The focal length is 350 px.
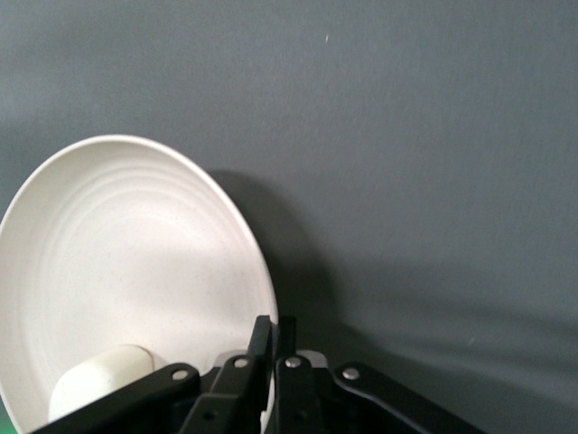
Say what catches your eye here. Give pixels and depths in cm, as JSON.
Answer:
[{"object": "bun", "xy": [100, 376], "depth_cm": 18.3}, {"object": "plate", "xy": [117, 270], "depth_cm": 22.3}]

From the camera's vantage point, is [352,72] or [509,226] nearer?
[509,226]

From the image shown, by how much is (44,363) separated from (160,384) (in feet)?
0.574

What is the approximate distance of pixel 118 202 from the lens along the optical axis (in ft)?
0.685

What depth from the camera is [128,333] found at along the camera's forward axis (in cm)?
22.4

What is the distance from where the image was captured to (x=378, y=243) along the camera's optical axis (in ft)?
0.540

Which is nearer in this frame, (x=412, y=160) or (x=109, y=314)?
(x=412, y=160)

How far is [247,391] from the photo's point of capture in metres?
0.105

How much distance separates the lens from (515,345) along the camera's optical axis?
0.459 ft

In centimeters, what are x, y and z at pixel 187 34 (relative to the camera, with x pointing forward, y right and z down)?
(21.4, -6.4, -11.3)

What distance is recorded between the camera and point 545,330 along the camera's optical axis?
134mm

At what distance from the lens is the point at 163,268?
212 mm

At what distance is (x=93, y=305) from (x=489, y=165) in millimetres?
242

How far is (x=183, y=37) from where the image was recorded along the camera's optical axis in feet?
0.707

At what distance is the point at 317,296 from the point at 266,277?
35mm

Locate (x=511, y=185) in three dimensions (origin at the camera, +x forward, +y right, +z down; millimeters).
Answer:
(136, 87, -13)

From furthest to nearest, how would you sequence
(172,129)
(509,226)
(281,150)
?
1. (172,129)
2. (281,150)
3. (509,226)

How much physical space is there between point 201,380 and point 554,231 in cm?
13.9
